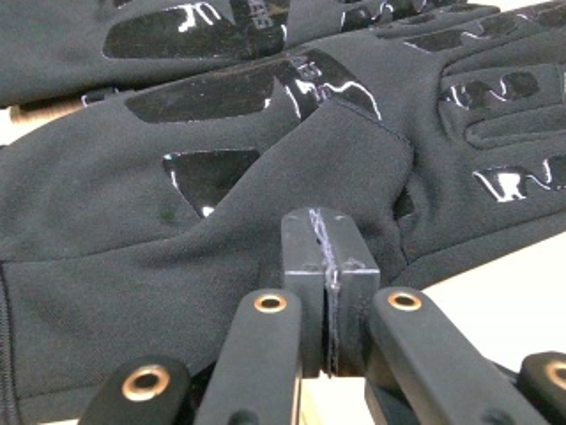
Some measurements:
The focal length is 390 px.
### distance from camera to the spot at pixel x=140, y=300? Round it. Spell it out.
Eleven centimetres

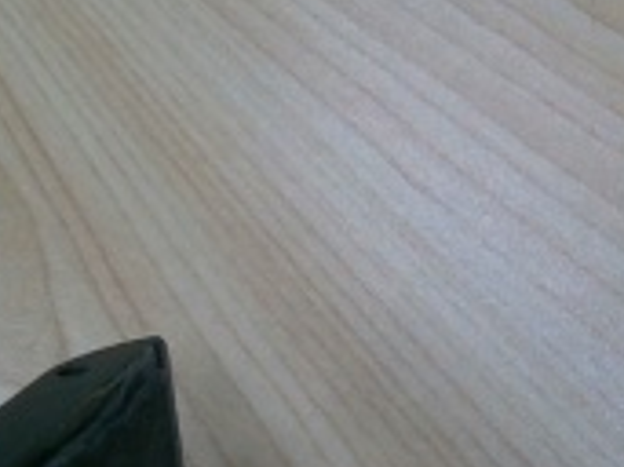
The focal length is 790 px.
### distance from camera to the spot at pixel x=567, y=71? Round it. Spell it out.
Thirteen centimetres

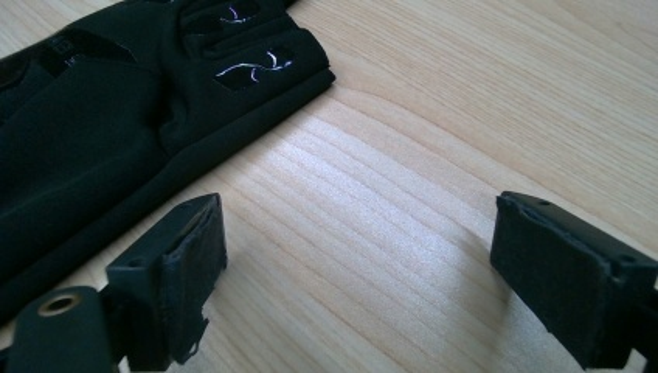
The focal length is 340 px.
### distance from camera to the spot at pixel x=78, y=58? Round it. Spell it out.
Twelve centimetres

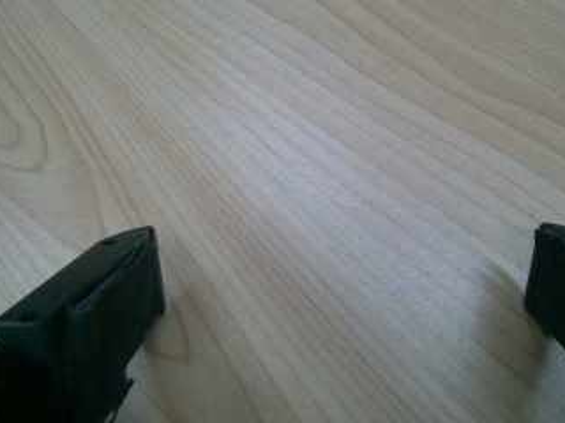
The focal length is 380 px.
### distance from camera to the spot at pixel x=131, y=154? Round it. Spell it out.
Twelve centimetres

